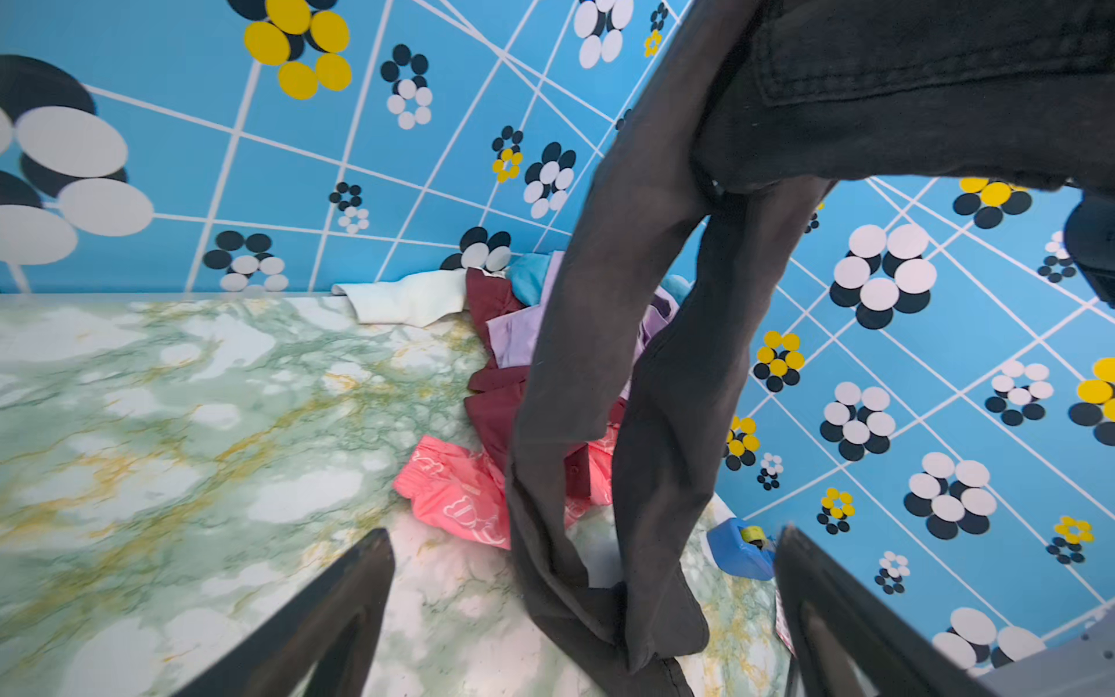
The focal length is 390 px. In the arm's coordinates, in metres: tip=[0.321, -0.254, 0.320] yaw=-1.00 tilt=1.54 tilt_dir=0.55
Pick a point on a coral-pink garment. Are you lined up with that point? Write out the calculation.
Coral-pink garment: pixel (450, 480)
Spot straight below the gripper: below the image
Error right in the image ≈ 0.012 m
Error up in the image ≈ 0.219 m
Image right, in the arm's axes = (cos(yaw), sin(yaw)) = (cos(-1.00), sin(-1.00)) = (0.540, -0.841)
Image up, in the arm's axes = (-sin(yaw), cos(yaw)) = (0.841, 0.540)
Move = error right · image right + error up · image up = 0.012 · (0.540, -0.841) + 0.219 · (0.841, 0.540) = (0.191, 0.108) m
New position = tip + move = (0.321, -0.254) + (0.191, 0.108) = (0.512, -0.146) m
Distance to move = √(0.191² + 0.108²) = 0.219 m
Lined up (within 0.02 m)? 0.219 ≥ 0.02, so no
